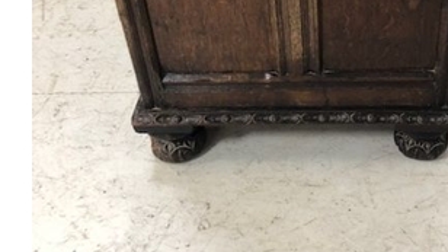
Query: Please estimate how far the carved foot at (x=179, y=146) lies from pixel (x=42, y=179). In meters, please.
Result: About 0.24 m apart.
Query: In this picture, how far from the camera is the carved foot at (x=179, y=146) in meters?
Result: Estimated at 1.78 m.
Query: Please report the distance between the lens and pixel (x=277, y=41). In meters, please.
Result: Roughly 1.68 m.
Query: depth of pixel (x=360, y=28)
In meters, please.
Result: 1.66 m.
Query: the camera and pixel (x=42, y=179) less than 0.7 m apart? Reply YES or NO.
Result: NO
